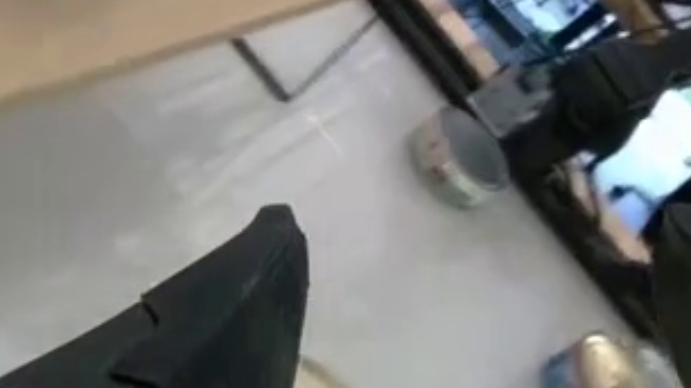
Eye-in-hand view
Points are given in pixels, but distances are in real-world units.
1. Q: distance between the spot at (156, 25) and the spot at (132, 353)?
~7.8 inches
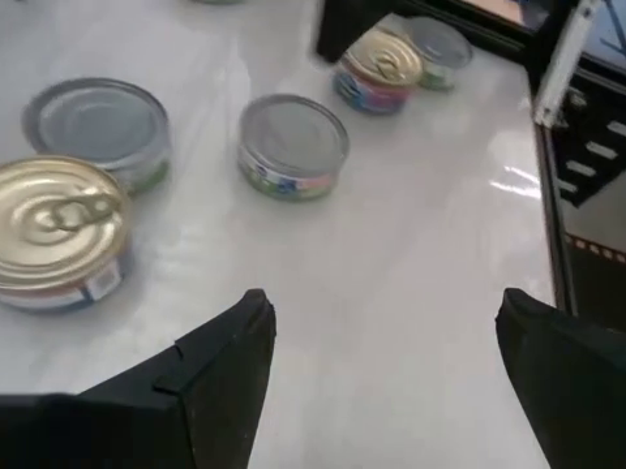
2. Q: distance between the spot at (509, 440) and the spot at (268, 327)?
~10.1 inches
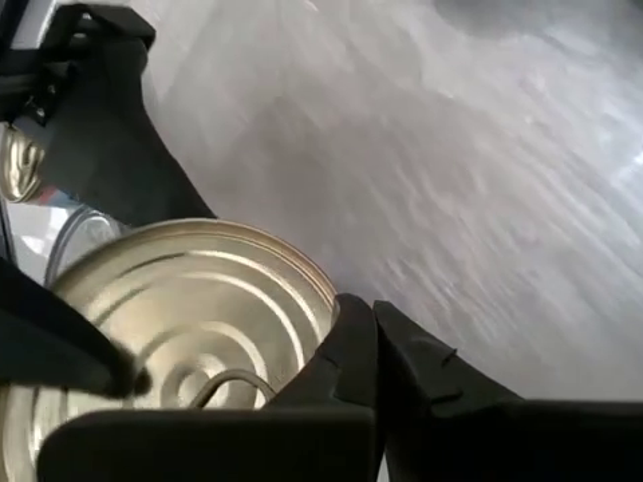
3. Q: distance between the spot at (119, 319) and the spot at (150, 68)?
~7.6 inches
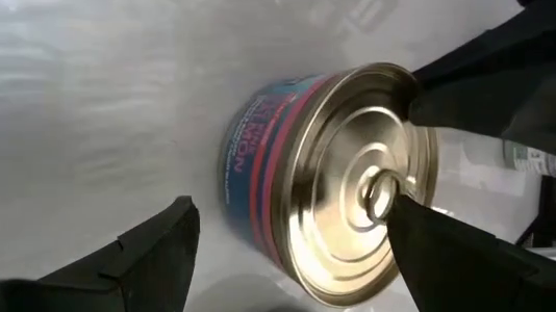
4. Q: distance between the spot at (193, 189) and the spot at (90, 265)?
~2.5 inches
